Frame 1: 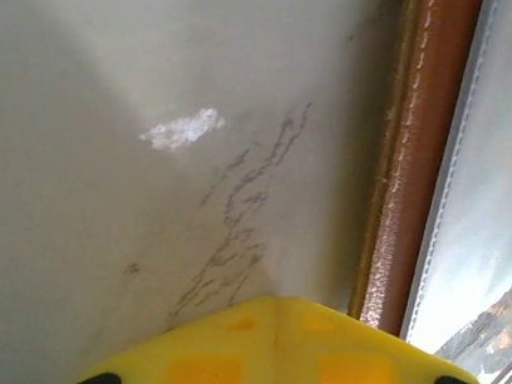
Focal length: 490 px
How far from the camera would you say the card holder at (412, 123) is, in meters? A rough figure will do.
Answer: 0.08
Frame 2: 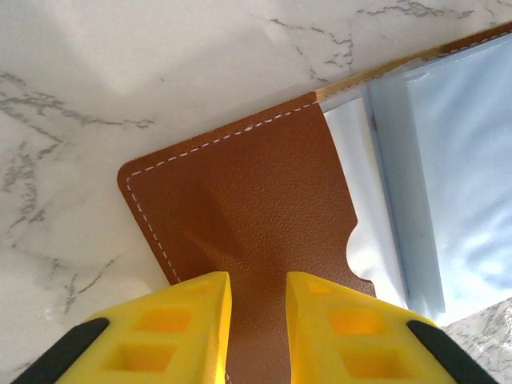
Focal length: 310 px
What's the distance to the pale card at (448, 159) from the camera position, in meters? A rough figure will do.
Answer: 0.10
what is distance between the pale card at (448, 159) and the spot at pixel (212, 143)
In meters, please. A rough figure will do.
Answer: 0.08
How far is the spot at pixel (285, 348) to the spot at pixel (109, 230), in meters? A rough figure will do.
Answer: 0.07
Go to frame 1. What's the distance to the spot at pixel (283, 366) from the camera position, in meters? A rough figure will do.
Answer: 0.07
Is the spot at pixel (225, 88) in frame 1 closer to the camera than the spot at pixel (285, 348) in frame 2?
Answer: yes
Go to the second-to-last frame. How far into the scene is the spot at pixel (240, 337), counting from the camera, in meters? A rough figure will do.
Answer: 0.08
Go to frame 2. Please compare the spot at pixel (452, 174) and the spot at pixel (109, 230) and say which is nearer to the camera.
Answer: spot at pixel (109, 230)
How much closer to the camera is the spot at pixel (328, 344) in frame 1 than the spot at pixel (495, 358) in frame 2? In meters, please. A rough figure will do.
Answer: 0.09
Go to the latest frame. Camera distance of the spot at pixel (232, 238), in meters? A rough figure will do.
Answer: 0.09
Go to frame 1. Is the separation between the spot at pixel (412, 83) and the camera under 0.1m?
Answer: yes
